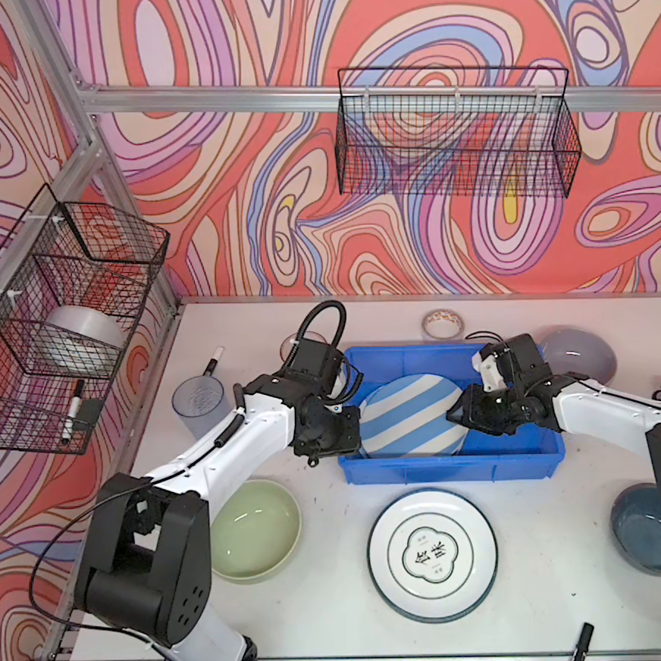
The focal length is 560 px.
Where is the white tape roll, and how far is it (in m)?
(71, 337), 0.706 m
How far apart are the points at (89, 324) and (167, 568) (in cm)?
44.2
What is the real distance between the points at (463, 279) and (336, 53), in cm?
54.0
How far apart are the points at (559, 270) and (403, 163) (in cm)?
43.1
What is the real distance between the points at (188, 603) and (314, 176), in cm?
80.6
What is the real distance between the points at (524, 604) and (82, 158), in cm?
101.2
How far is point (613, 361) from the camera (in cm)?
106.6
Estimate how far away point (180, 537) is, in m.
0.445
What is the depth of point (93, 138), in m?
0.948
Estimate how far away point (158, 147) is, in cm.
99.9
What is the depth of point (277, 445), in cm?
61.6
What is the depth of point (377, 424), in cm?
100.5
